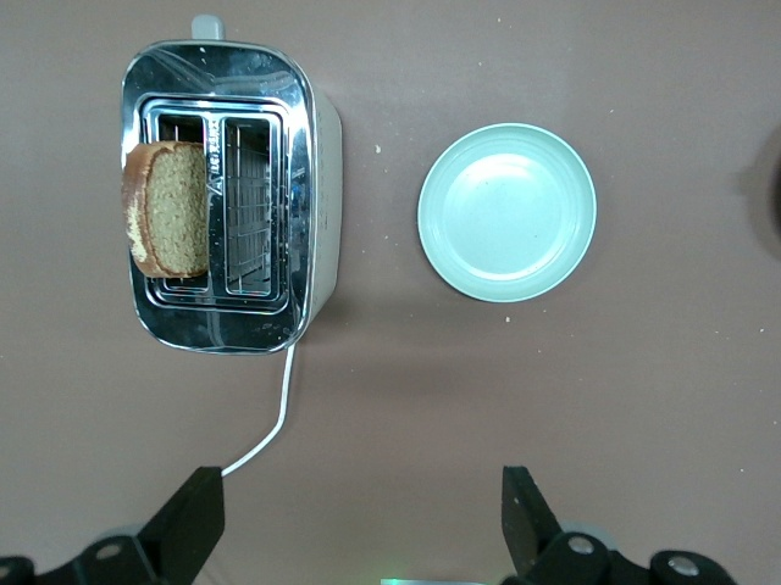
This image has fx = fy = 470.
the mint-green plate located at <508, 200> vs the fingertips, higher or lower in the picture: higher
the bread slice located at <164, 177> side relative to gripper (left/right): left
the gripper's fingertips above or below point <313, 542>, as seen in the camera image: above
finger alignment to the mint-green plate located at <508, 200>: right 14 cm, then up 14 cm
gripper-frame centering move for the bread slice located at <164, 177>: left 16 cm, then up 13 cm
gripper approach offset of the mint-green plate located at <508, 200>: 39 cm
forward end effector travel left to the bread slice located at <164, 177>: 19 cm
